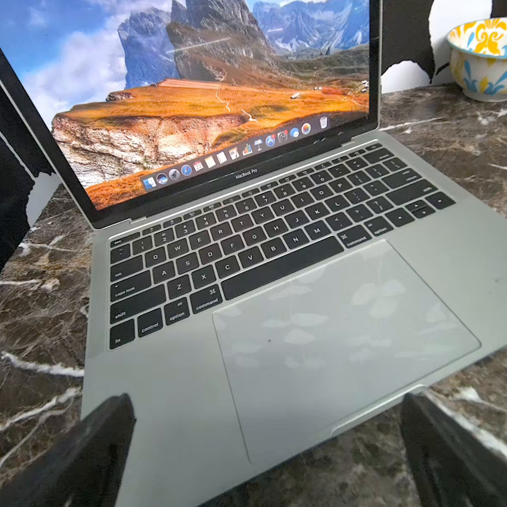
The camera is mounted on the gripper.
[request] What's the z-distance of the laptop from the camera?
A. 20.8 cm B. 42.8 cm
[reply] A.
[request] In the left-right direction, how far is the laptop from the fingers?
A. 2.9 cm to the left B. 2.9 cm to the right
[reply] B.
